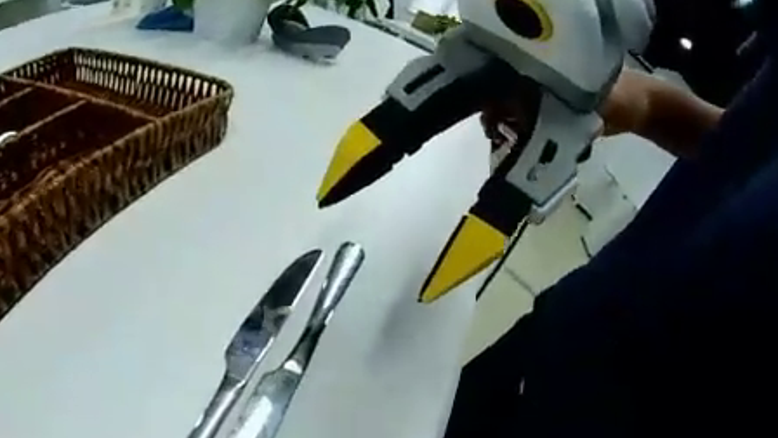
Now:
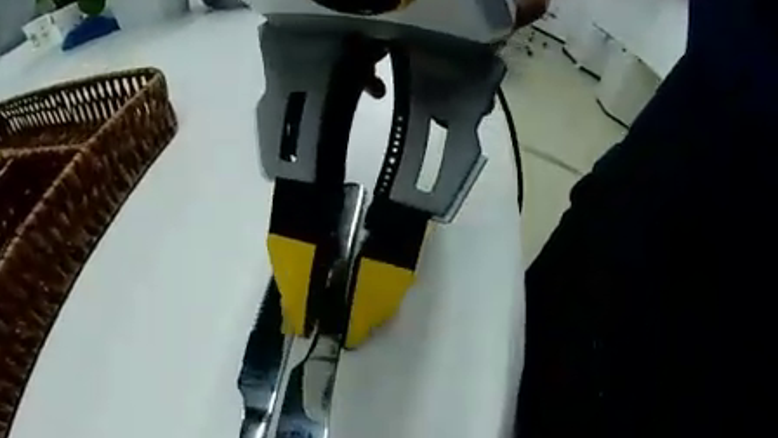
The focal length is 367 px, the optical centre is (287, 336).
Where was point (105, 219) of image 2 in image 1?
[144, 187]
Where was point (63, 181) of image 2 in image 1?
[133, 139]
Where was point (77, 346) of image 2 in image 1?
[88, 278]
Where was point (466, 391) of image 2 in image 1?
[401, 418]
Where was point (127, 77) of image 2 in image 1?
[201, 79]
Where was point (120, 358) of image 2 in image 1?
[126, 301]
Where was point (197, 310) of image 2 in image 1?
[203, 286]
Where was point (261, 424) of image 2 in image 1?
[231, 392]
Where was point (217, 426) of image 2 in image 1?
[196, 381]
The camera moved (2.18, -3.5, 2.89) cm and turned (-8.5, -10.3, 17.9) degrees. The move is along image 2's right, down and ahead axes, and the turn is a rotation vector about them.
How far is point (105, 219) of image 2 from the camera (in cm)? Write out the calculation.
In image 1: (144, 187)
Lens distortion: too large to triangulate
Depth ≈ 20.0 cm
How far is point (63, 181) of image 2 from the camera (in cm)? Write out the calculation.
In image 1: (133, 139)
Lens distortion: too large to triangulate
Depth ≈ 15.7 cm
